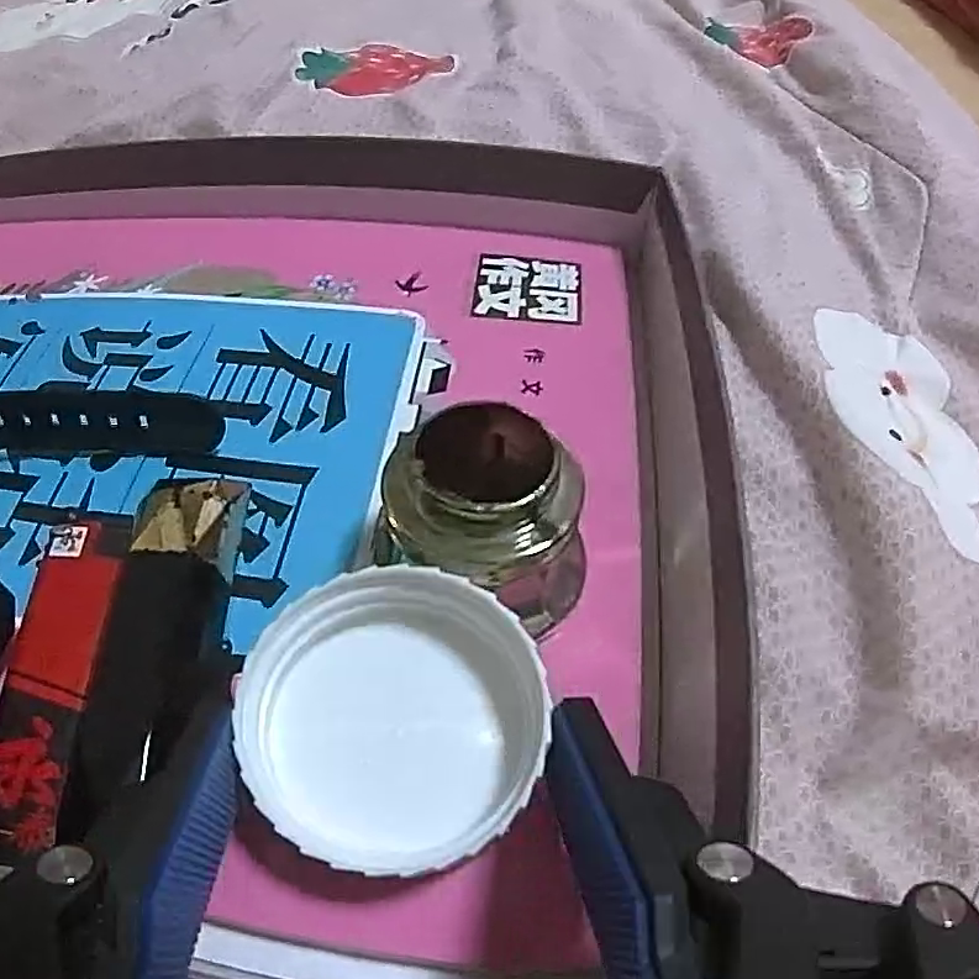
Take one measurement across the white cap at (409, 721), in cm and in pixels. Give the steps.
Real size: about 4.9 cm
Edges: (235, 721), (548, 721)
Size in pixels = 548 - 235 = 313 px
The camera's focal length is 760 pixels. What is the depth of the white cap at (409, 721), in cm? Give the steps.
Distance = focal length * real size / size in pixels = 760 * 4.9 / 313 = 11.9 cm
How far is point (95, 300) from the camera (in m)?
0.217
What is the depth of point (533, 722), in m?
0.113
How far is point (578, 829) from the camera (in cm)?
9.5
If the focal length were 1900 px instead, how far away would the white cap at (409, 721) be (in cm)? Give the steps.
Distance = focal length * real size / size in pixels = 1900 * 4.9 / 313 = 29.7 cm
